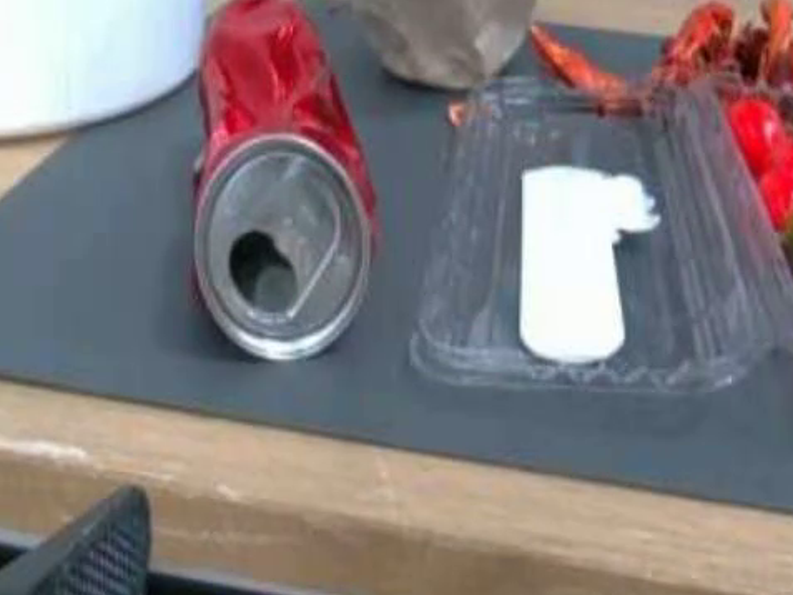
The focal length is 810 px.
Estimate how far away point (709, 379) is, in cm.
23.0
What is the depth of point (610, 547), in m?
0.208
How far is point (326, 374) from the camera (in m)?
0.254
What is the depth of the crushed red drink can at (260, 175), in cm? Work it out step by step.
Real size ≈ 5.1 cm
Edges: (195, 173), (368, 179)
Apparent size = √((368 - 195)² + (179 - 173)²) = 173 px
Depth = focal length × real size / apparent size = 810 × 5.1 / 173 = 23.9 cm
